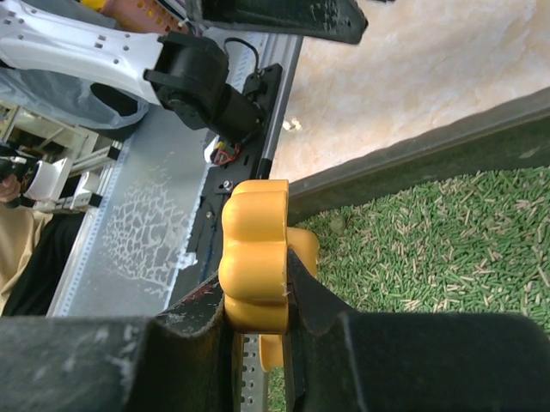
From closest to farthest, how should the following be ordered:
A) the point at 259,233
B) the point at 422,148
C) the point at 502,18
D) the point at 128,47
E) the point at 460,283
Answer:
the point at 259,233 → the point at 422,148 → the point at 460,283 → the point at 502,18 → the point at 128,47

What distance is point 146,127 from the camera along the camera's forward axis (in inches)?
29.04

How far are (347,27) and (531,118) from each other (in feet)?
0.308

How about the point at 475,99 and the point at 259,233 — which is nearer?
the point at 259,233

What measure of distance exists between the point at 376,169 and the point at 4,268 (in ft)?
3.773

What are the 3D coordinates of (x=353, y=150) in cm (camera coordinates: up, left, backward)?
(6.0, -8.1, -34.5)

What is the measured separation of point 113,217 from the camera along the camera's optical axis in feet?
2.251

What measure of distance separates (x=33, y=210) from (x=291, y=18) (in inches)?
44.24

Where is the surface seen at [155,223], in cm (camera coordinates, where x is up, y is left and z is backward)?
(-2.5, 19.8, -55.7)

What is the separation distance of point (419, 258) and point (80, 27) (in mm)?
420

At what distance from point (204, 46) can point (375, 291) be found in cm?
30.7

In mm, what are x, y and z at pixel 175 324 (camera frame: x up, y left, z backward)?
(-24, 21, -70)

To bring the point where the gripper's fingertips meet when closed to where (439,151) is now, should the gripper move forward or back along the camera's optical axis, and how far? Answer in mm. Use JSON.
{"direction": "forward", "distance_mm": 38}

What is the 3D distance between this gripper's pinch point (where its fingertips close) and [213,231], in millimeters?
304

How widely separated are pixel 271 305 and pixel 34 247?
46.03 inches

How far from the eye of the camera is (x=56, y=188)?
93.1 cm

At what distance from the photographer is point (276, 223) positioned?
79 millimetres

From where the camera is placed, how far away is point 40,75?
0.595 m

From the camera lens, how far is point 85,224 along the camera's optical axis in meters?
0.781

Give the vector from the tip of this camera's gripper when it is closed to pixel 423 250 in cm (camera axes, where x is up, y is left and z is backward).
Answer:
(-1.1, -11.4, -10.1)

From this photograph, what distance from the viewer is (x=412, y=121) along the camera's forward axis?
311 millimetres

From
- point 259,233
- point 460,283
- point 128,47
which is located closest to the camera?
point 259,233

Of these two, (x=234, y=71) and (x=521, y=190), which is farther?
(x=234, y=71)

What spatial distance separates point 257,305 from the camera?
0.080 m

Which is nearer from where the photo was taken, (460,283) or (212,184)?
(460,283)

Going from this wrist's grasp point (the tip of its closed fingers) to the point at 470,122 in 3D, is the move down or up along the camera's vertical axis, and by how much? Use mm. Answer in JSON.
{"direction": "up", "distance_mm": 65}

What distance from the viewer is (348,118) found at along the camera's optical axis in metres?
0.365
